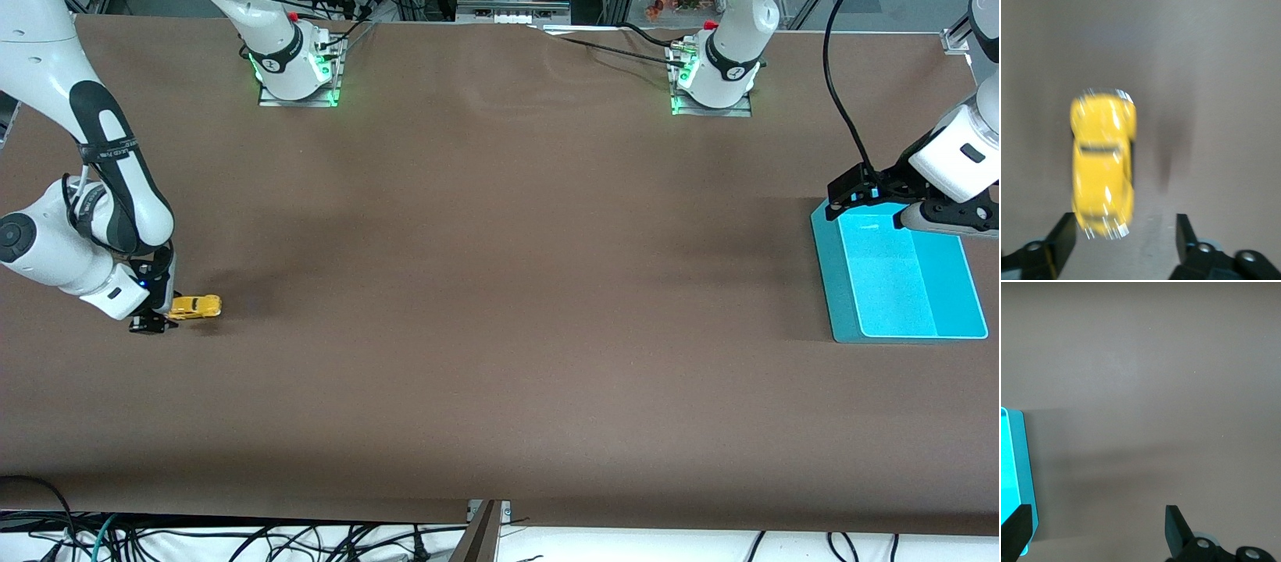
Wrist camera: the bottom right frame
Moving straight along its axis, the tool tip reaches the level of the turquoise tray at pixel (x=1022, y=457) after 337 millimetres.
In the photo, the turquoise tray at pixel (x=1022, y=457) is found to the left of the gripper.
